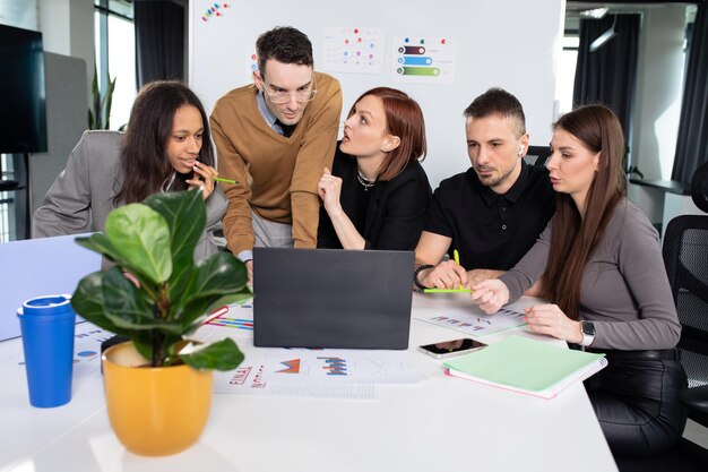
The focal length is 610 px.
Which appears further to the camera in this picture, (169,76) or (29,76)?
(169,76)

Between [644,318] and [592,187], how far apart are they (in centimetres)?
40

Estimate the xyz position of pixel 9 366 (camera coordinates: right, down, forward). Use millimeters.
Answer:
(-632, 239, 1128)

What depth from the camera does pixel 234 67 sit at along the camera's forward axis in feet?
11.3

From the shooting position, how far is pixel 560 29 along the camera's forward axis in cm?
325

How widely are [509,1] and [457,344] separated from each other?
2537 millimetres

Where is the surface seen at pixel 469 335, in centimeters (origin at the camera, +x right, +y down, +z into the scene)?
(26, 23, 139)

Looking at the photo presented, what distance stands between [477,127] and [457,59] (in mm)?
1418

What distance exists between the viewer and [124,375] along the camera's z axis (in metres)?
0.77

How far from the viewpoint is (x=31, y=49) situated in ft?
13.5

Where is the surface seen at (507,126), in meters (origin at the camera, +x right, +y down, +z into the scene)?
(0.51, -0.36, 2.04)

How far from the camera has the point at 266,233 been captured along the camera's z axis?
2.51 meters

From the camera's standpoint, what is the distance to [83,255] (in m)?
1.30

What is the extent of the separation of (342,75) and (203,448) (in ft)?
9.22

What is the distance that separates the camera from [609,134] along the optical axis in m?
1.70

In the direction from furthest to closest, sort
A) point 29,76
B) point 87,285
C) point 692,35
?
point 692,35, point 29,76, point 87,285

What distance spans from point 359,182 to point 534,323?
1.06 m

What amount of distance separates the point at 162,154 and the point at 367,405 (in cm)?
125

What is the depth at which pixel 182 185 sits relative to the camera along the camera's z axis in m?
2.04

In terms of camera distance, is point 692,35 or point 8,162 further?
point 692,35

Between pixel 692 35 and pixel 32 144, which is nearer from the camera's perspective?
pixel 32 144

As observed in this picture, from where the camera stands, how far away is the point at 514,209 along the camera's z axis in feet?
6.95

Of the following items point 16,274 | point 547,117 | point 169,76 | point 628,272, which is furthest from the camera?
point 169,76
